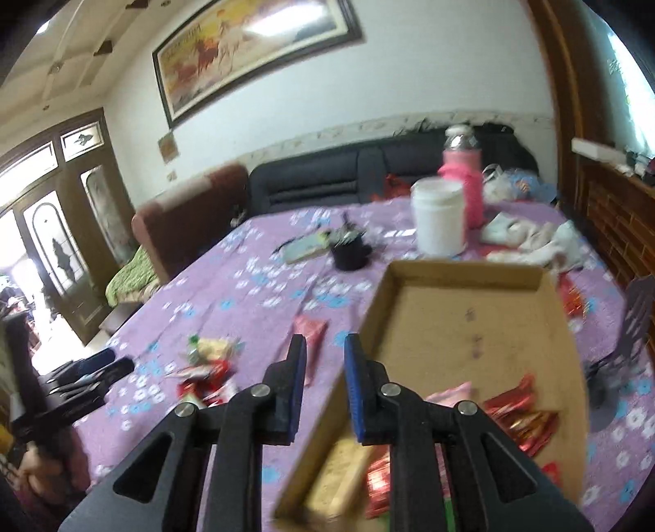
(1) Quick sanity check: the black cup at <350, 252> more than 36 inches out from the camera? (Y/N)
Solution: N
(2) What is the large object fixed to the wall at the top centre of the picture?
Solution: It is a framed picture with a dark border.
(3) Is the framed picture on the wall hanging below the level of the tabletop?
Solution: No, the framed picture hangs high on the wall, above the tabletop.
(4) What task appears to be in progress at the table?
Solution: Sorting packaged snacks into a box
